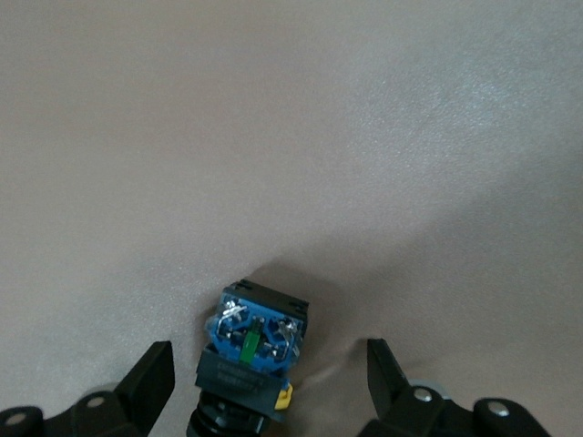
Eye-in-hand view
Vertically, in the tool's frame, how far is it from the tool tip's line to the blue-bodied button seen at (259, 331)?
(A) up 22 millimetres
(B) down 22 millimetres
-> (A)
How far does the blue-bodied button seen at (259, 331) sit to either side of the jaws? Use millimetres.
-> Left 2 millimetres.
